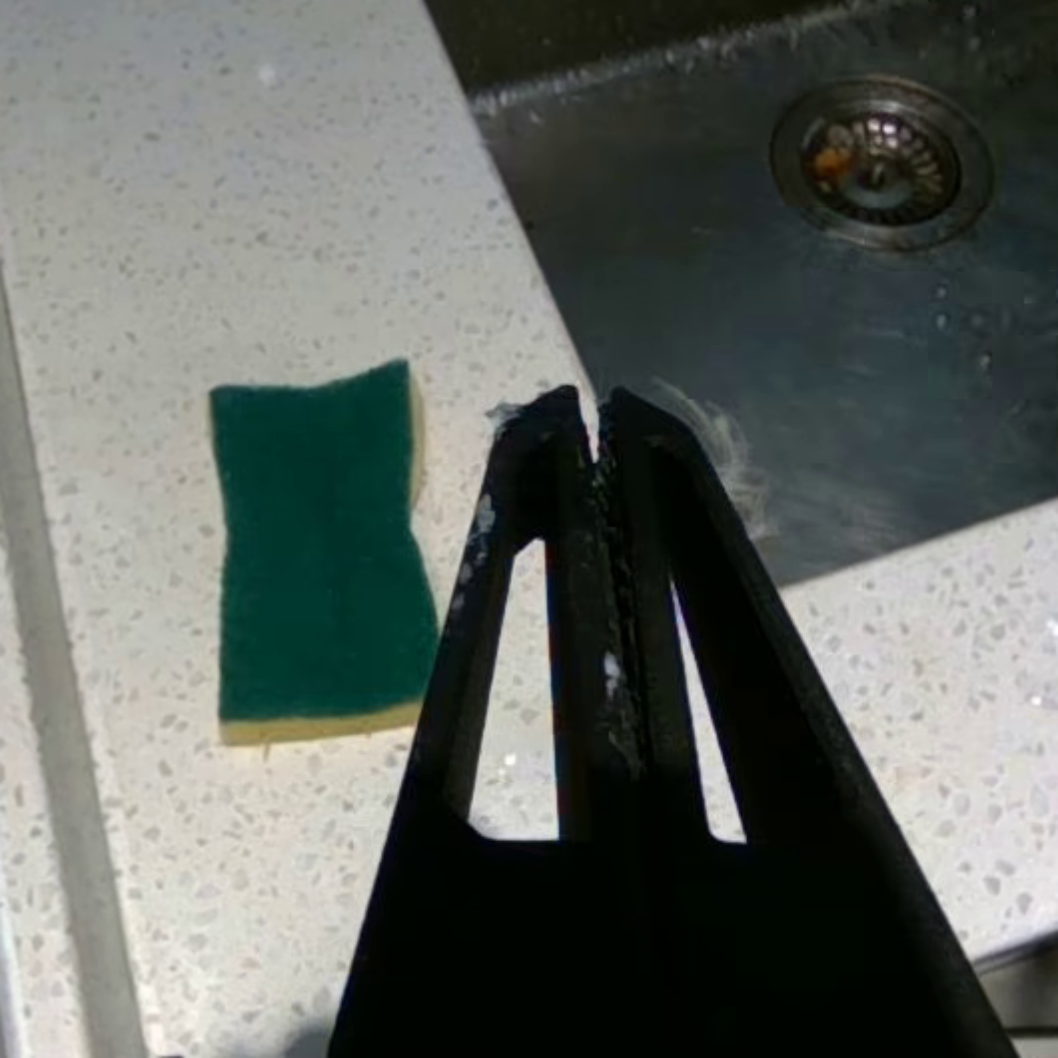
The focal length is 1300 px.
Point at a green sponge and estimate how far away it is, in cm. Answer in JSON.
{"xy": [316, 446], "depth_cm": 35.6}
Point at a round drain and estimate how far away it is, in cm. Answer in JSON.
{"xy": [885, 172], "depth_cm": 70.1}
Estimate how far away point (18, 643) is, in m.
0.291
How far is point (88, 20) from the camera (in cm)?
43.9
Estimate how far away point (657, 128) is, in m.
0.716
